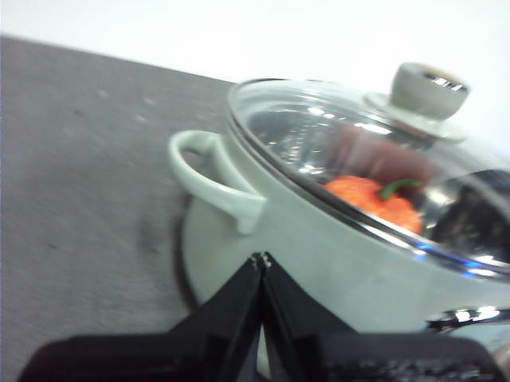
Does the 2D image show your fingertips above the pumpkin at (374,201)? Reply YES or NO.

NO.

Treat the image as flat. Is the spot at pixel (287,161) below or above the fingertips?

Above.

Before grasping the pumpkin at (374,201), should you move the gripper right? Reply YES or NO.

YES.

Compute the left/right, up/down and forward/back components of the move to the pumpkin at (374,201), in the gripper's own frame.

Right 88 millimetres, down 33 millimetres, forward 143 millimetres.

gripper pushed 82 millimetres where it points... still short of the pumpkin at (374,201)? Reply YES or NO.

YES.

